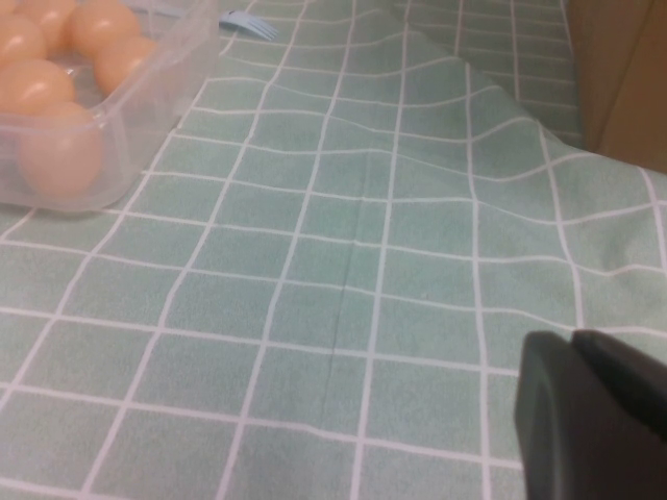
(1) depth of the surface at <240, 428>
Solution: The surface at <240, 428> sits about 0.243m away.
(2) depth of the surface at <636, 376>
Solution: The surface at <636, 376> sits about 0.092m away.
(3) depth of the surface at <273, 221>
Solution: The surface at <273, 221> sits about 0.339m away.
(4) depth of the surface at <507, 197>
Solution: The surface at <507, 197> sits about 0.356m away.
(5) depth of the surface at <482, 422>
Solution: The surface at <482, 422> sits about 0.247m away.
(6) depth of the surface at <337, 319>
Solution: The surface at <337, 319> sits about 0.288m away.
